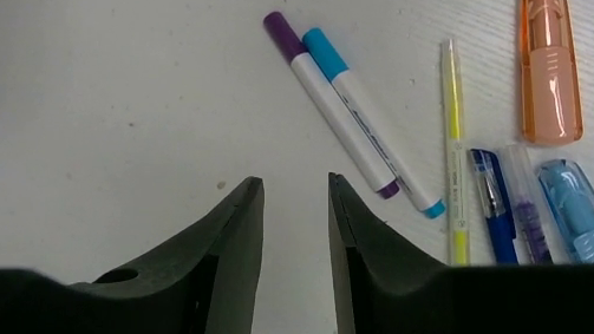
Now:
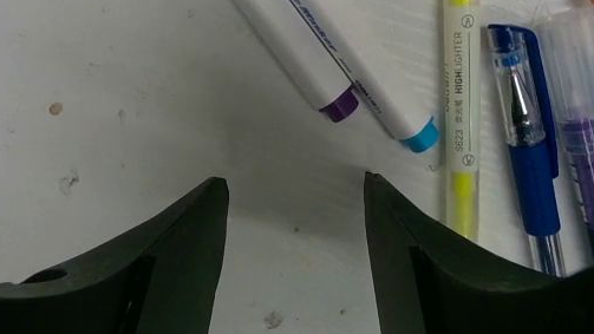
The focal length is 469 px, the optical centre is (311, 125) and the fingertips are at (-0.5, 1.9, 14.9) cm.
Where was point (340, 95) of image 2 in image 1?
[389, 183]
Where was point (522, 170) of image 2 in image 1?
[494, 232]
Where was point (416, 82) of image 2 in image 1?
[432, 179]
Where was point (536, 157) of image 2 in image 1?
[501, 223]
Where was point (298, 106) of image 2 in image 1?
[365, 189]
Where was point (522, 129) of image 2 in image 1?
[492, 207]
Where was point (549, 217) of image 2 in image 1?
[511, 261]
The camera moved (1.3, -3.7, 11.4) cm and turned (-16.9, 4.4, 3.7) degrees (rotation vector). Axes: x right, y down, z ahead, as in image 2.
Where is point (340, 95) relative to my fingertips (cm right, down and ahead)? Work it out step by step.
Same point in image 1: (389, 183)
Lens distortion: small
Corrected for the turn = (389, 183) rotated by (16.9, -4.4, -3.7) degrees = (352, 40)
Disparity in y = 40 - 95 = -55 px
Pixels from centre = 40 - 125 = -85 px
Depth = (focal length * move down - pixels from centre * move ahead) / disparity = (469 * (-3.7) - (-85) * 11.4) / (-55) = (-1735.3 - (-969)) / (-55) = -766.3 / (-55) = 13.9 cm
Right of the camera = (x - centre x) * depth / focal length = (340 - 311) * 13.9 / 469 = 0.9 cm
Down from the camera = (y - centre y) * depth / focal length = (95 - 125) * 13.9 / 469 = -0.9 cm
Offset = (right, down, depth) - fingertips = (0.9, -0.9, 13.9) - (-0.5, 1.9, 14.9) = (1.4, -2.8, -1.0) cm
If I closed now, would that point be between the fingertips? no
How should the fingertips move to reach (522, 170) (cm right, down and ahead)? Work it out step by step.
Same point in image 1: (494, 232)
Lens distortion: small
Corrected for the turn = (494, 232) rotated by (16.9, -4.4, -3.7) degrees = (452, 81)
Disparity in y = 81 - 170 = -89 px
Pixels from centre = 81 - 125 = -44 px
Depth = (focal length * move down - pixels from centre * move ahead) / disparity = (469 * (-3.7) - (-44) * 11.4) / (-89) = (-1735.3 - (-501.6)) / (-89) = -1233.7 / (-89) = 13.9 cm
Right of the camera = (x - centre x) * depth / focal length = (522 - 311) * 13.9 / 469 = 6.3 cm
Down from the camera = (y - centre y) * depth / focal length = (170 - 125) * 13.9 / 469 = 1.3 cm
Offset = (right, down, depth) - fingertips = (6.3, 1.3, 13.9) - (-0.5, 1.9, 14.9) = (6.8, -0.6, -1.0) cm
If I closed now, would that point be between the fingertips? no
